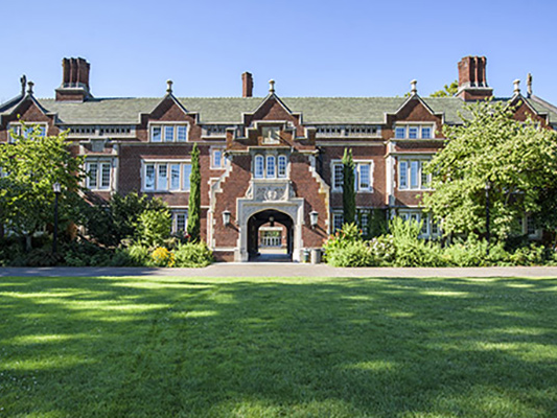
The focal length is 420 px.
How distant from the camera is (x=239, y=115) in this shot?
31262mm

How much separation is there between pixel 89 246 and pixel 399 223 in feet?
54.9

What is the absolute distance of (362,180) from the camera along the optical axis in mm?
29115

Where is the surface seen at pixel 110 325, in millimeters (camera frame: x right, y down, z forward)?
(-2578, 1784, 6339)

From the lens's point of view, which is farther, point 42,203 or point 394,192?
point 394,192

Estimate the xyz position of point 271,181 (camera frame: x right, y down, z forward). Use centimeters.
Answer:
(-44, -166, 2493)

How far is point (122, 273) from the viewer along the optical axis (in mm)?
16387

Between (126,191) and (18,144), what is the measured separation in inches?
287

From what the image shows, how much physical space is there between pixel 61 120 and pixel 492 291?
29611 mm

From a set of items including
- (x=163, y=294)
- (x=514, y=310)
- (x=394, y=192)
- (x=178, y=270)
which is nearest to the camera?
(x=514, y=310)

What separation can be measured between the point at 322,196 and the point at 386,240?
507 cm

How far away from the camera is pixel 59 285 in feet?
35.8

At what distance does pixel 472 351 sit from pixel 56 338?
541 centimetres

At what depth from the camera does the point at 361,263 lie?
20.5 metres

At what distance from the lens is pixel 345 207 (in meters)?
26.6

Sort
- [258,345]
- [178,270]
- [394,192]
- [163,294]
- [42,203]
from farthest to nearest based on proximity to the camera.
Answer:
[394,192] → [42,203] → [178,270] → [163,294] → [258,345]

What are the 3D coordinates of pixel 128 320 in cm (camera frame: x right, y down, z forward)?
(-244, 181, 672)

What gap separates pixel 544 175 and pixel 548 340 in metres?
20.9

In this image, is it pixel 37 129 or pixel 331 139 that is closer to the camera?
pixel 37 129

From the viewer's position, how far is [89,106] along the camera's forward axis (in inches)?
1274

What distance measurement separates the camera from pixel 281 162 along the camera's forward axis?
2526cm

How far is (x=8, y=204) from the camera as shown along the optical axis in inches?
837

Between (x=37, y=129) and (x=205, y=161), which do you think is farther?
(x=205, y=161)
